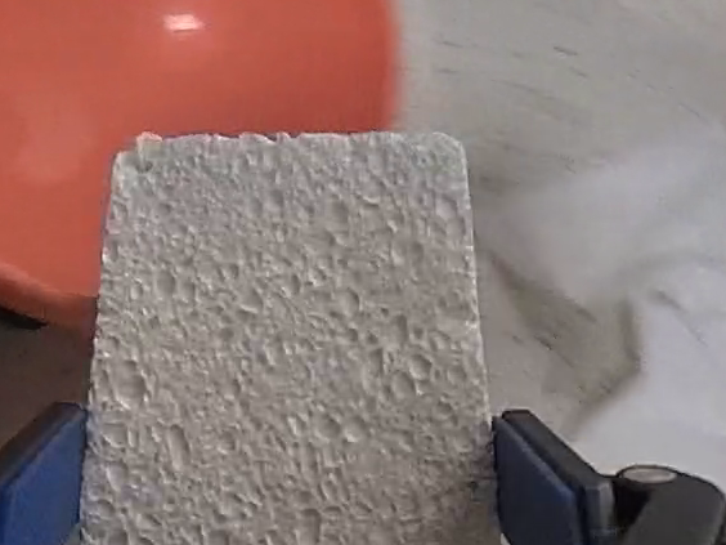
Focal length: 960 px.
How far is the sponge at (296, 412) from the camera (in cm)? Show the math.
True size ≈ 5.8 cm
Edge pixels: (88, 412), (491, 412)
Size in pixels = 491 − 88 = 403 px
Distance from the camera = focal length × true size / size in pixels = 960 × 5.8 / 403 = 13.8 cm
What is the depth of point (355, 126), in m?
0.248
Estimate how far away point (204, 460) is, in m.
0.131
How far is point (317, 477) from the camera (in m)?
0.130
